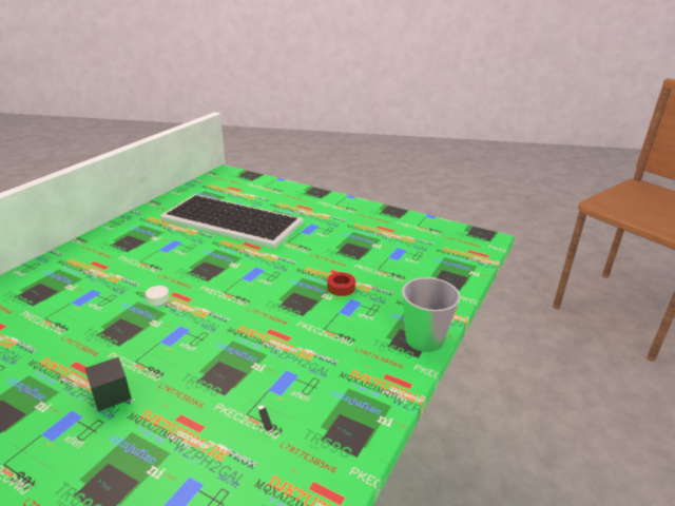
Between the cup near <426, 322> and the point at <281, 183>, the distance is twenty-nine inches.
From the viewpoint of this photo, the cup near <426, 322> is thirty-two inches away.
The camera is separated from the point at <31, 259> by forty-two inches.
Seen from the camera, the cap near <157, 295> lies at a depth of thirty-eight inches.
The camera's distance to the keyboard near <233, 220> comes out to forty-seven inches.
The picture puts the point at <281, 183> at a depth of fifty-six inches.
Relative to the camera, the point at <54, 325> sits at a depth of thirty-six inches.
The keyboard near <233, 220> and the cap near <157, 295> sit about twelve inches from each other.
